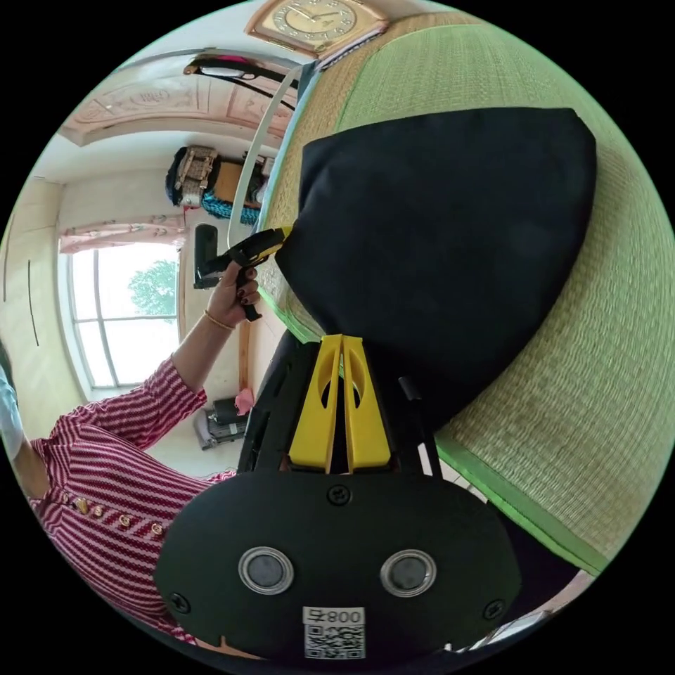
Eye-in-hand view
Which object, point (188,310) or point (486,427), has more distance to the camera? Tell me briefly.
Answer: From the camera's viewpoint, the farther of point (188,310) and point (486,427) is point (188,310).
Which object, point (200,301) or point (177,249), has more distance to the camera? Tell me briefly.
Answer: From the camera's viewpoint, the farther of point (200,301) and point (177,249) is point (200,301).
Which object, point (405,226) or point (193,451), has more distance to the camera? Tell me briefly.
Answer: From the camera's viewpoint, the farther of point (405,226) and point (193,451) is point (193,451).
How far does the camera sit from point (166,323)? Tell me briefly.
Answer: The camera is separated from point (166,323) by 313cm.
